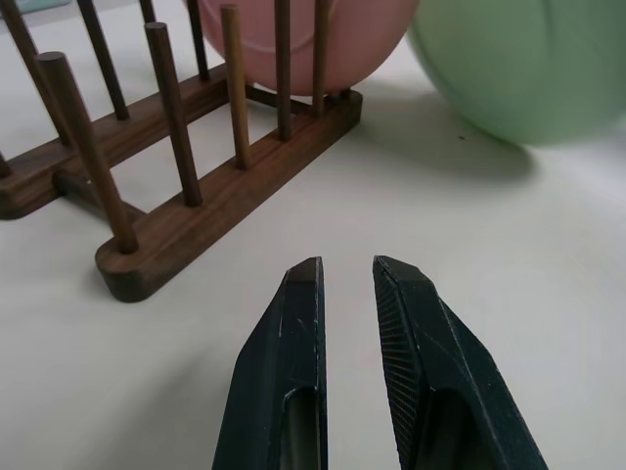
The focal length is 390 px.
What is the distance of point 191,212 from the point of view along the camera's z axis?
190 mm

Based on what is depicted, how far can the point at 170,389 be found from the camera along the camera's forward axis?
0.468 ft

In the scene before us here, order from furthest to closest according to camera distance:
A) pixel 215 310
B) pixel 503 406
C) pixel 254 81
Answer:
pixel 254 81 > pixel 215 310 > pixel 503 406

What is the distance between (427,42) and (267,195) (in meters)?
0.141

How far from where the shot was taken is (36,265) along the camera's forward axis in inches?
7.24

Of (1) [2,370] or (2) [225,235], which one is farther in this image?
(2) [225,235]

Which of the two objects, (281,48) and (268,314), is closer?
(268,314)

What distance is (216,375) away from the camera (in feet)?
0.484

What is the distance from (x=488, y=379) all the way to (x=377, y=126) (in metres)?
0.258

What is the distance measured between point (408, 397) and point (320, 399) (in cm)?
1.7

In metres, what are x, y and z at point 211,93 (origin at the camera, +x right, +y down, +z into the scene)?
(-0.079, -0.111, 0.297)

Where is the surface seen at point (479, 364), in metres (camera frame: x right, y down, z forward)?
(0.028, 0.021, 0.064)

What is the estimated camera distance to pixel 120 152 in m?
0.247

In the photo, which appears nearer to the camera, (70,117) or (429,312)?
(429,312)

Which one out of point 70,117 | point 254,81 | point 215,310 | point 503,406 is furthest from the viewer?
point 254,81

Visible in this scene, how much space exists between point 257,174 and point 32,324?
12.6 cm

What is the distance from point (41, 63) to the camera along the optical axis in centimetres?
11.7

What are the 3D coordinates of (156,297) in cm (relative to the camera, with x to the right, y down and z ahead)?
(-7.1, 2.8, 17.5)

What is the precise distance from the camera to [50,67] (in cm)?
11.8

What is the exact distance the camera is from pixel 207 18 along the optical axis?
272 mm

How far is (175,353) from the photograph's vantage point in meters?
0.154

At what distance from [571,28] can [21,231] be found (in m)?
0.293

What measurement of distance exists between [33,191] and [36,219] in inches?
0.62
